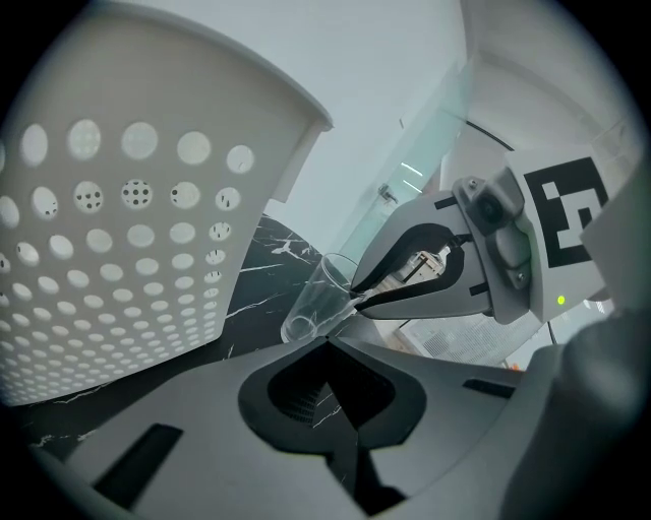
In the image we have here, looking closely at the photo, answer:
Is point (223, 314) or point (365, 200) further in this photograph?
point (365, 200)

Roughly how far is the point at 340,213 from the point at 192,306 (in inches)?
36.72

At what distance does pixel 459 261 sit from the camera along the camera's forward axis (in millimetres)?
88

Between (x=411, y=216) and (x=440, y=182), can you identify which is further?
(x=440, y=182)

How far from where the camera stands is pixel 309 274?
0.343 m

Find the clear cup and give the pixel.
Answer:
(317,300)

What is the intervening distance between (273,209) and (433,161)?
1624 millimetres

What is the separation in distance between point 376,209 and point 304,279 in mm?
802

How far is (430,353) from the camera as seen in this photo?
1369mm

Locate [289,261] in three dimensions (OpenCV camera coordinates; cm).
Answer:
(-8.2, 0.4, 33.4)

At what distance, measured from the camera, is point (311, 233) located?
88.6cm

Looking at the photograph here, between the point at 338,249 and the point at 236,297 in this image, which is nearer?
the point at 236,297

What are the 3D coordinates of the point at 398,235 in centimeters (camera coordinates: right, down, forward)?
(5.6, -1.9, 11.2)

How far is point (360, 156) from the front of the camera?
0.709 m

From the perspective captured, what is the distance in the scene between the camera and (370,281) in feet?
0.398

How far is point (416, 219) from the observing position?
10.2 cm

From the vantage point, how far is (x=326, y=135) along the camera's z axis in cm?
51.4

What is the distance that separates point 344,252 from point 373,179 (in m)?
0.543
